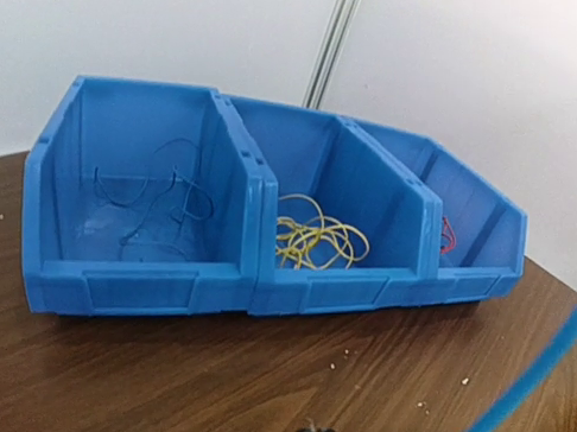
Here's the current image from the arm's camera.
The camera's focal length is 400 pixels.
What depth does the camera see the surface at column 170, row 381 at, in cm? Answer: 23.8 cm
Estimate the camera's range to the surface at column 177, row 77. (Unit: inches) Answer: 23.2 in
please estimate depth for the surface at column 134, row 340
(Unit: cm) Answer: 25.7 cm
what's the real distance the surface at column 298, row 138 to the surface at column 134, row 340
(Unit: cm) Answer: 29.6 cm
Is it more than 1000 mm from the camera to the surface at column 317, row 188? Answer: No
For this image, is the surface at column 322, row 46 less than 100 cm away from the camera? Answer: Yes
